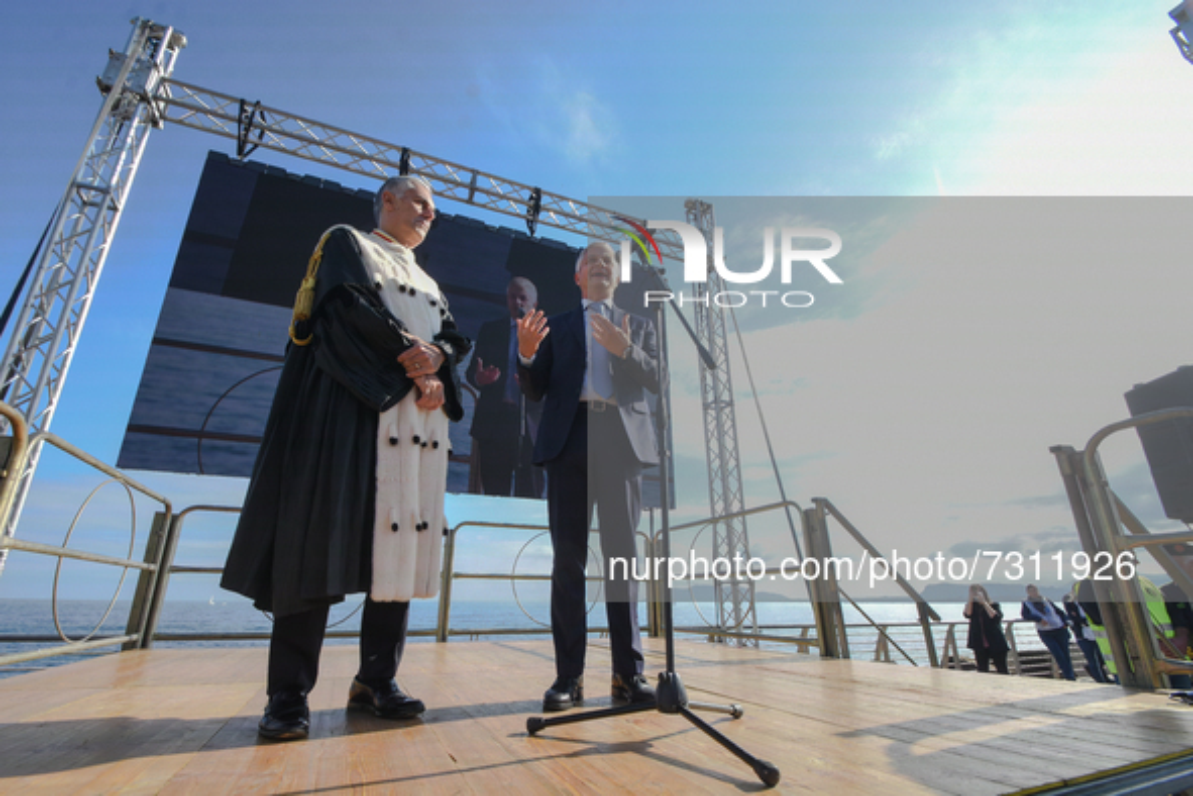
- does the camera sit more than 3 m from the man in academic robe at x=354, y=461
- Nope
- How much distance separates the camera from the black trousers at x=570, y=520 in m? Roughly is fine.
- About 2.6 m
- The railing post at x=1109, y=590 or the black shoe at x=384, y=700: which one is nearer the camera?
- The black shoe
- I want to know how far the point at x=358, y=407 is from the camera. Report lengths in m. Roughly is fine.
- About 2.3 m
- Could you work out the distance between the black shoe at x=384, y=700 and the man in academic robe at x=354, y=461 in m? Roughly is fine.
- About 0.8 m
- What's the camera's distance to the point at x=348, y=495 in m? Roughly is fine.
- About 2.1 m
